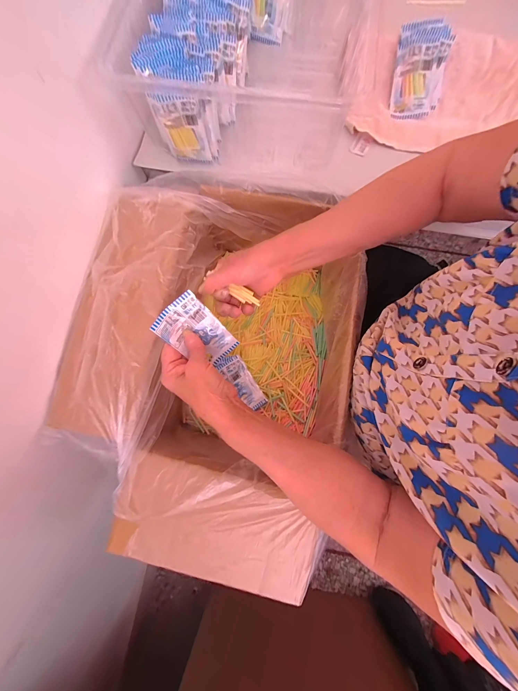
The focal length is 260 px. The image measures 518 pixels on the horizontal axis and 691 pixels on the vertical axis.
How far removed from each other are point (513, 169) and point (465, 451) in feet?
0.762

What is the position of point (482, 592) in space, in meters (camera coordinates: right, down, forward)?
(0.144, 0.160, 0.159)

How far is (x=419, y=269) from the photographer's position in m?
0.479

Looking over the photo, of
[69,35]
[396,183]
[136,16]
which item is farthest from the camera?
[69,35]

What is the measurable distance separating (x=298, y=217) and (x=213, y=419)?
337mm

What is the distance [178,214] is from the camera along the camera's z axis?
356 mm

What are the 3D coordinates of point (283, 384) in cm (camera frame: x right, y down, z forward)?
(4.6, 7.5, 48.8)

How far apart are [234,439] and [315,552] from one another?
0.564ft

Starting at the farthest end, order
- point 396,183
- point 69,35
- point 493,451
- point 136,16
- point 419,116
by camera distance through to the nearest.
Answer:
point 69,35
point 419,116
point 136,16
point 396,183
point 493,451

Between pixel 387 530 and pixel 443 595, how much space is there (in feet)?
0.200

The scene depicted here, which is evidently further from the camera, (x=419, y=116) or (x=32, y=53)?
(x=32, y=53)

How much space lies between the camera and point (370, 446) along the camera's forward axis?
0.310 metres

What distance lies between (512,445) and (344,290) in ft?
0.858

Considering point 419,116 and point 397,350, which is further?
point 419,116

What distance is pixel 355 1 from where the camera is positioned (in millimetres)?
436

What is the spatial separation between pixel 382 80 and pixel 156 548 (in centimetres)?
79.5

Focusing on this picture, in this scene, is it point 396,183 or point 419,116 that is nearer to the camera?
point 396,183

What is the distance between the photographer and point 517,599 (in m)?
0.136

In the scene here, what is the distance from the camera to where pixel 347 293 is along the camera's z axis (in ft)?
1.207

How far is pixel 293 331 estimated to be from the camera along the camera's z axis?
0.522 metres

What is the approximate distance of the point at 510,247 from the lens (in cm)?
19.5

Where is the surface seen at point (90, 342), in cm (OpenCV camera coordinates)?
(-19.6, -0.3, 30.6)

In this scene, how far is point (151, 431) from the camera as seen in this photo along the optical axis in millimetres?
330
